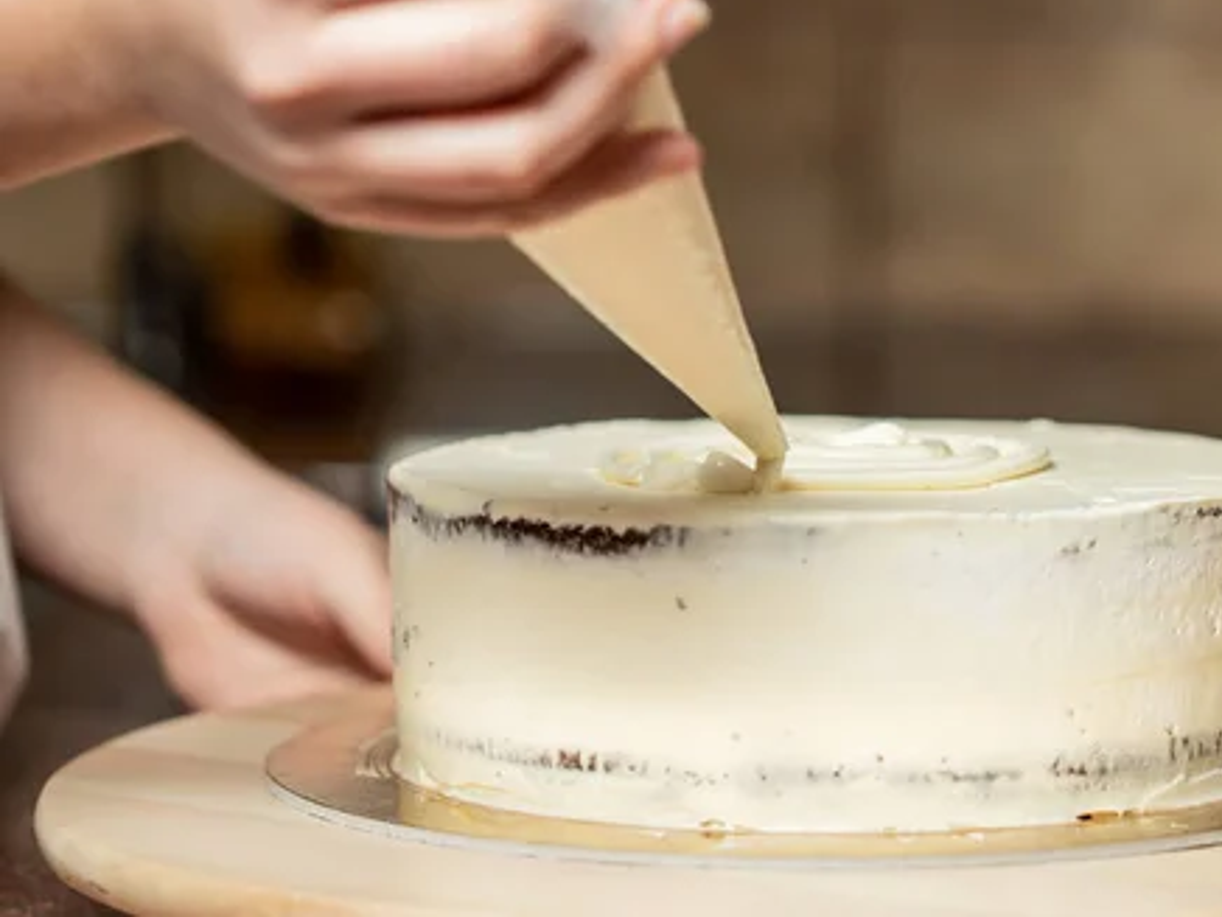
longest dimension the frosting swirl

Maybe 102 mm.

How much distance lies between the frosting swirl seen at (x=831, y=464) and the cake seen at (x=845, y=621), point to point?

It's about 64 mm.

